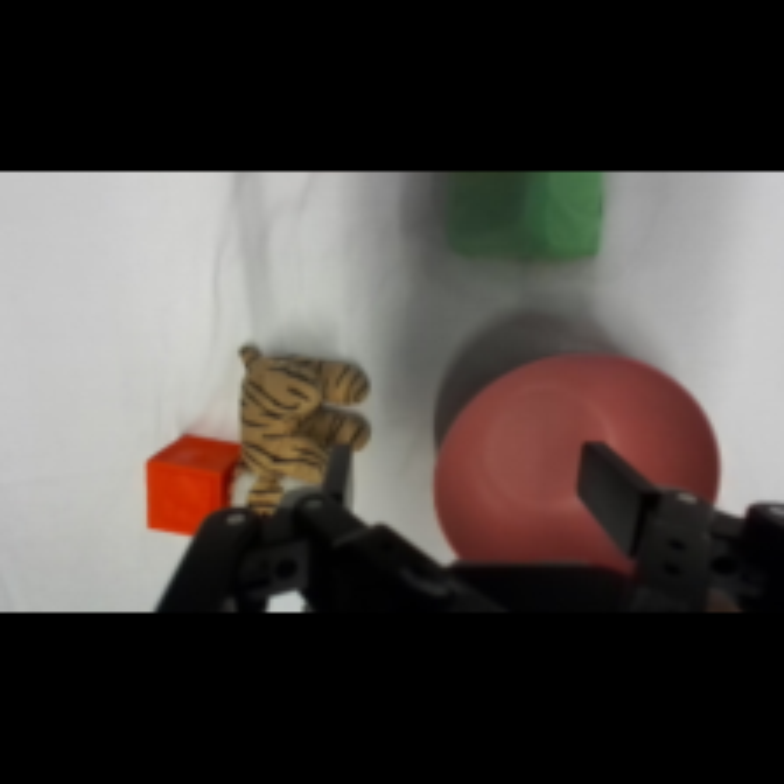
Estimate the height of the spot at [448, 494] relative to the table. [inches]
It's 1.7 inches up.
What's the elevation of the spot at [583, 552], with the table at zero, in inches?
Its height is 0.9 inches.
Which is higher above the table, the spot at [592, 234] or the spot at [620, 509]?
It's the spot at [620, 509].
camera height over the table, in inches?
The camera is at 12.5 inches.
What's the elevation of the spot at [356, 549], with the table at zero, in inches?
It's 9.6 inches up.
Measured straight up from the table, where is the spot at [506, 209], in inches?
It's 1.5 inches up.
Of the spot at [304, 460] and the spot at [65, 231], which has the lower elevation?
The spot at [65, 231] is lower.
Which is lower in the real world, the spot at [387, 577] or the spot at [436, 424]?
It's the spot at [436, 424].
